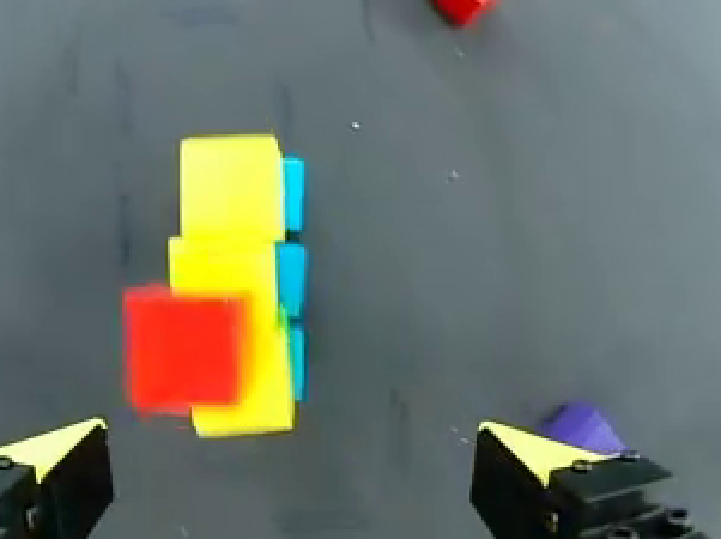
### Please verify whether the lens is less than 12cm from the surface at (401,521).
No.

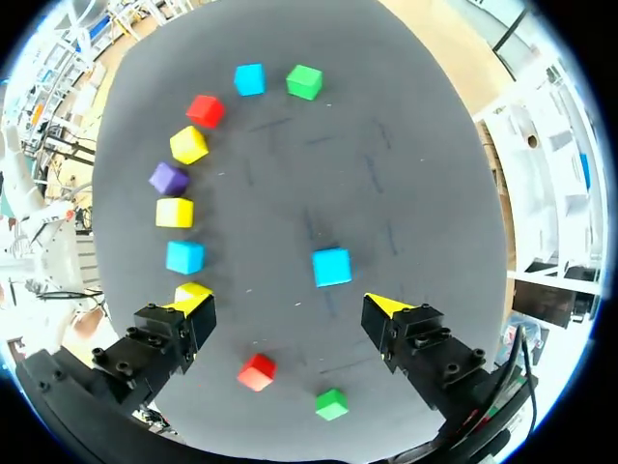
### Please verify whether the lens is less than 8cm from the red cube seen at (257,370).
No.

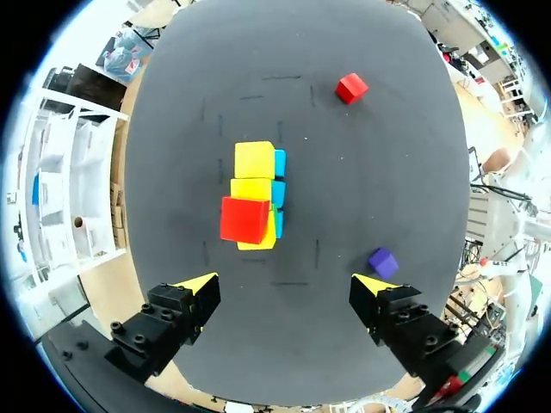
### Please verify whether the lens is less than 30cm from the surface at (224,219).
Yes.

